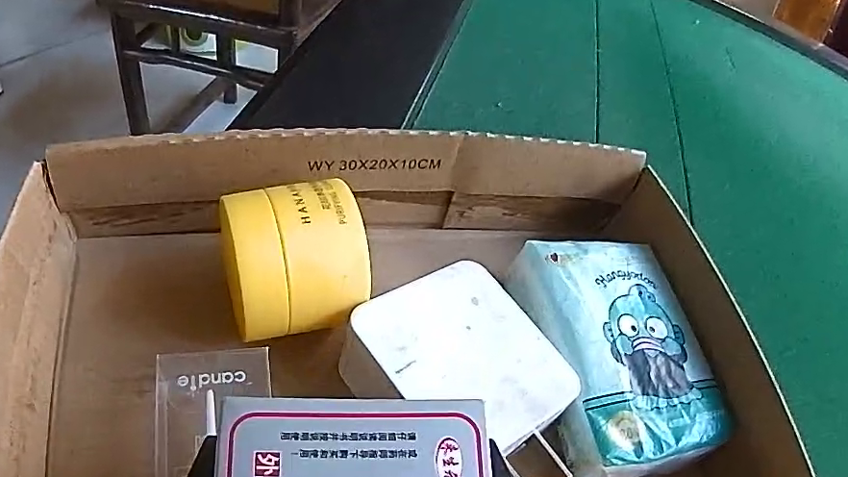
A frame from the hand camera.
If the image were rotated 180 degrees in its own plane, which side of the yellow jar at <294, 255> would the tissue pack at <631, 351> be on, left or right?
left
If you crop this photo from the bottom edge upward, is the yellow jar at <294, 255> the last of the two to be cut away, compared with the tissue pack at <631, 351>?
yes
